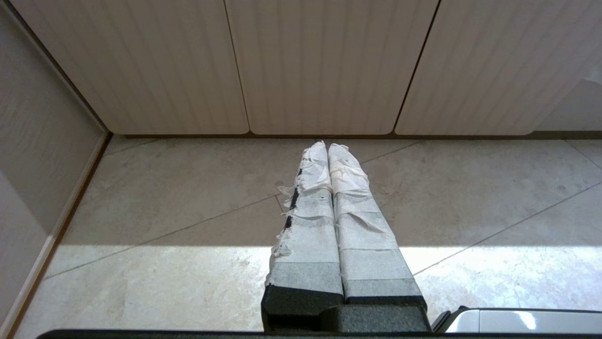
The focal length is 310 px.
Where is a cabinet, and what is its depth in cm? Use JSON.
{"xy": [324, 70], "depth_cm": 74.8}
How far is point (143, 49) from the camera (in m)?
0.696
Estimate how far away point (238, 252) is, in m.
0.778
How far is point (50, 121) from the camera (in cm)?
77.5
